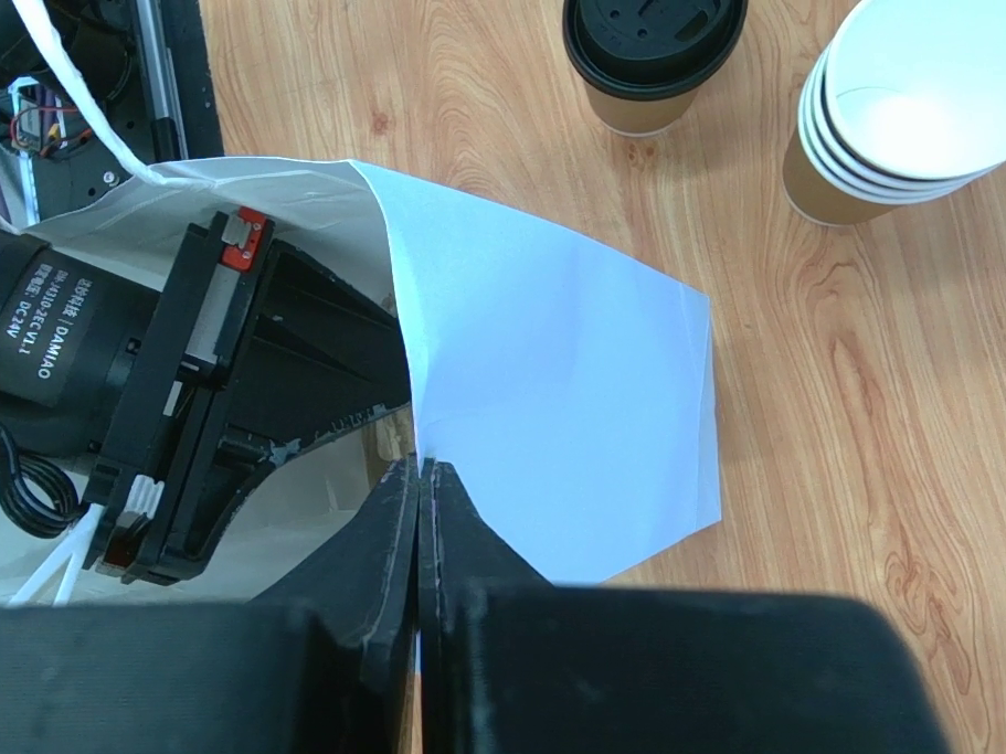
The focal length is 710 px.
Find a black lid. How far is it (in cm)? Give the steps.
Position in the image: (650, 45)
Edge pixels: (568, 50), (731, 50)
Apparent size = 731 - 568 = 163 px
Physical size ~ 7.9 cm
Depth = focal length * physical size / apparent size = 710 * 7.9 / 163 = 34.4 cm
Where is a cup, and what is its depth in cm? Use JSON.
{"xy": [950, 70], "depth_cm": 28.7}
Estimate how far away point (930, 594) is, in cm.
39.6
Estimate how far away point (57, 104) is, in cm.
53.6
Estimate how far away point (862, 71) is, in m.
0.295
